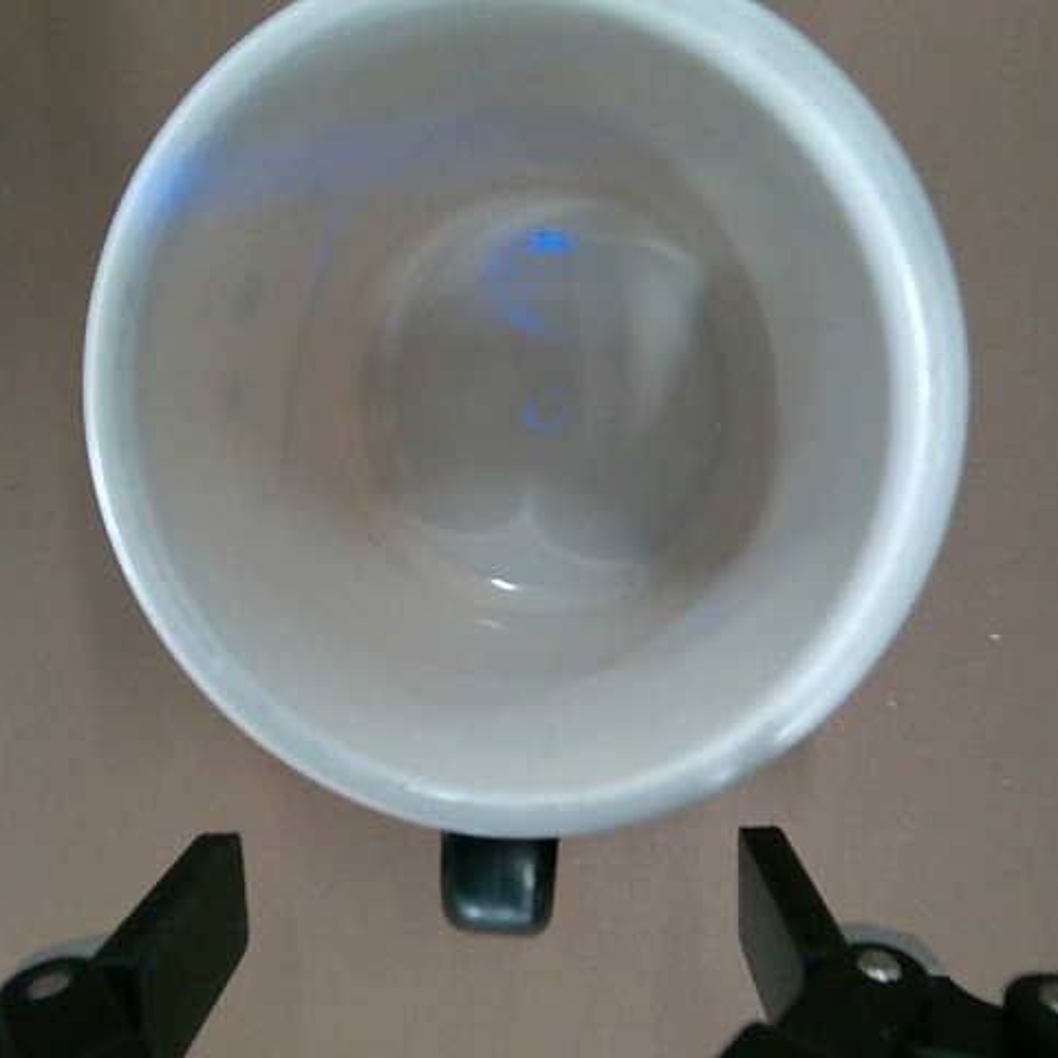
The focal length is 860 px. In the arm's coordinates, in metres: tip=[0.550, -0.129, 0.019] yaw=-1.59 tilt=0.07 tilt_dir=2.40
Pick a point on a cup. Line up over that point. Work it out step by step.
Cup: pixel (527, 351)
Where the gripper would land: (504, 783)
Error right in the picture ≈ 0.006 m
Error up in the picture ≈ 0.093 m
Picture right, in the arm's axes = (cos(yaw), sin(yaw)) = (cos(-1.59), sin(-1.59)) = (-0.019, -1.000)
Picture up, in the arm's axes = (-sin(yaw), cos(yaw)) = (1.000, -0.019)
Move = error right × picture right + error up × picture up = 0.006 × (-0.019, -1.000) + 0.093 × (1.000, -0.019) = (0.093, -0.008) m
Goal = tip + move = (0.550, -0.129) + (0.093, -0.008) = (0.643, -0.137) m
Length of the move = √(0.093² + (-0.008)²) = 0.093 m
Lined up already (within 0.02 m)? 0.093 ≥ 0.02, so no
